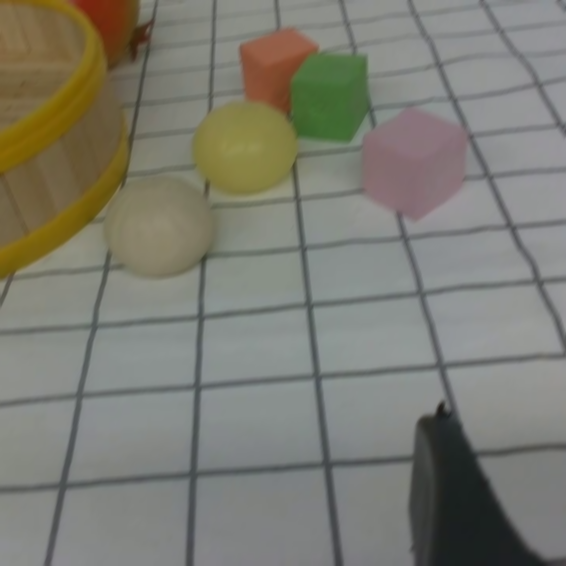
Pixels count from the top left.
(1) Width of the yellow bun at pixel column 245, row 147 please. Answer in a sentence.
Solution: The yellow bun at pixel column 245, row 147 measures 2.2 inches across.
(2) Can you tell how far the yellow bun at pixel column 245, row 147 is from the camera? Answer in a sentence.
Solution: From the lens, the yellow bun at pixel column 245, row 147 is about 14.1 inches away.
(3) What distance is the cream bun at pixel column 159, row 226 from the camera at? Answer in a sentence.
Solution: Along the camera's viewing axis, the cream bun at pixel column 159, row 226 is 12.7 inches out.
